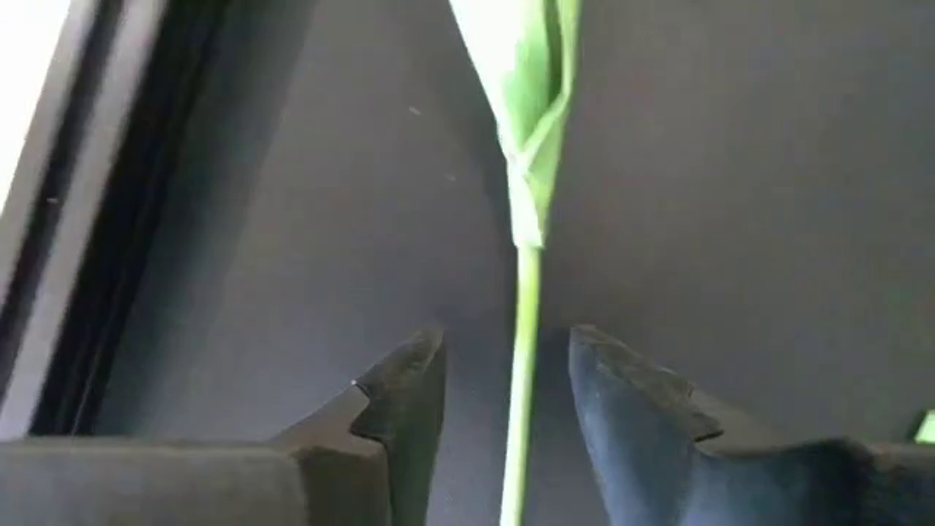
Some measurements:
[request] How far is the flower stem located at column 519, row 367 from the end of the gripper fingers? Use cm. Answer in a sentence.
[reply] The flower stem located at column 519, row 367 is 0.4 centimeters away.
